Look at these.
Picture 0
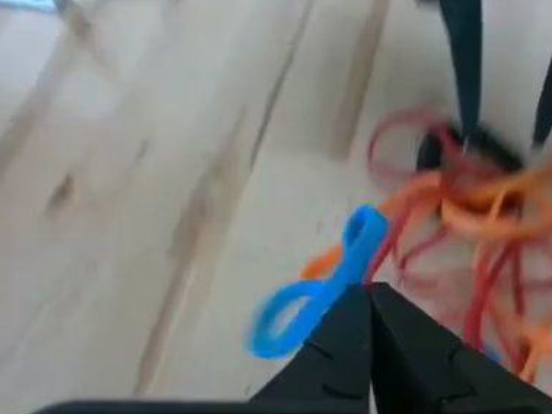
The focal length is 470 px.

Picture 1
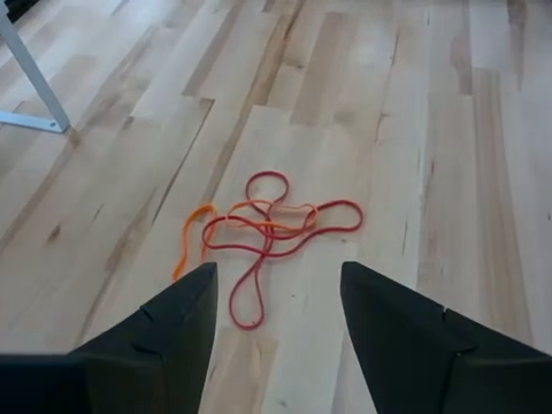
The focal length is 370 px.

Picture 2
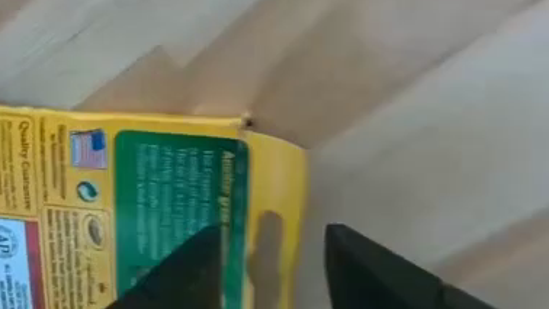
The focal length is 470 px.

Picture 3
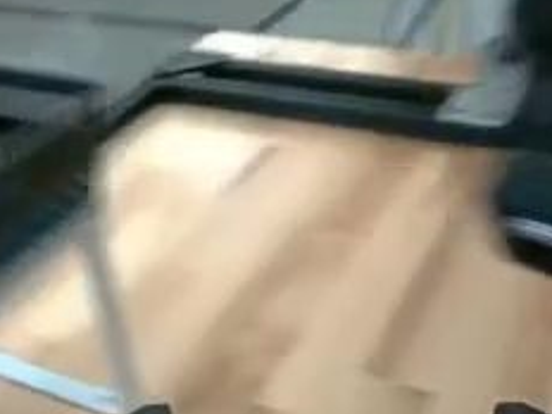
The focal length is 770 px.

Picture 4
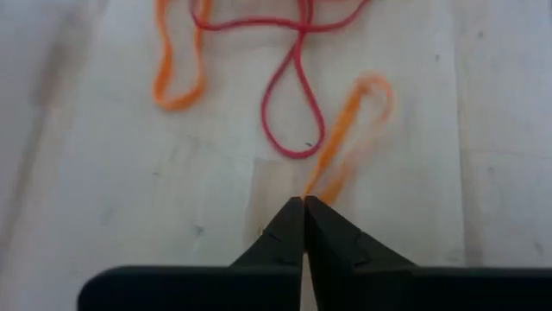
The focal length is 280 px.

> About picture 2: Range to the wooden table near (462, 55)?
The camera is 11.7 cm from the wooden table near (462, 55).
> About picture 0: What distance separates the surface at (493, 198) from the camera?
18.0 cm.
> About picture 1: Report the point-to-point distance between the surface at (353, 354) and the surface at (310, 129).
Just about 22.0 cm.
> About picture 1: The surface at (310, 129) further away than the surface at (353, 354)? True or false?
True.
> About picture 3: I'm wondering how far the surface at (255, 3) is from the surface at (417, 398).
Around 331.7 cm, point to point.
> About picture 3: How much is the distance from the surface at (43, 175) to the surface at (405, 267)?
It comes to 28.8 cm.
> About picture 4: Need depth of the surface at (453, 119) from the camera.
I'd say 12.4 cm.
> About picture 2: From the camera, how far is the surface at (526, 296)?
13.3 cm from the camera.
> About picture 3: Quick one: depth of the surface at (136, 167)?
The camera is 67.0 cm from the surface at (136, 167).
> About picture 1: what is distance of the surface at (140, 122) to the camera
It's about 39.8 cm away.
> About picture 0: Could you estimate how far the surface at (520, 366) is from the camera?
Somewhere near 16.7 cm.
